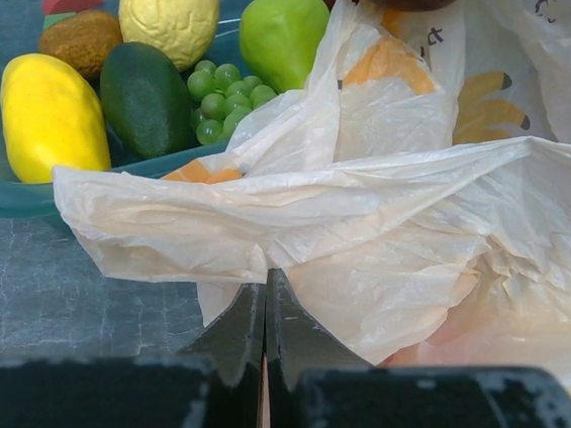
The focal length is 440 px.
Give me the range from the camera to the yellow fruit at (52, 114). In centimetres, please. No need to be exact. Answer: Roughly 26 centimetres
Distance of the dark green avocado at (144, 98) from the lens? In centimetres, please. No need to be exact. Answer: Roughly 27 centimetres
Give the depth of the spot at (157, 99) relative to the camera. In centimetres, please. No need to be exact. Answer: Roughly 27 centimetres
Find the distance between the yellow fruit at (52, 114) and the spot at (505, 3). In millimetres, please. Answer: Roughly 250 millimetres
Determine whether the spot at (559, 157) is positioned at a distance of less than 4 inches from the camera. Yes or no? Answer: No
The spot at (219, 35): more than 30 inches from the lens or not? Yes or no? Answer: No
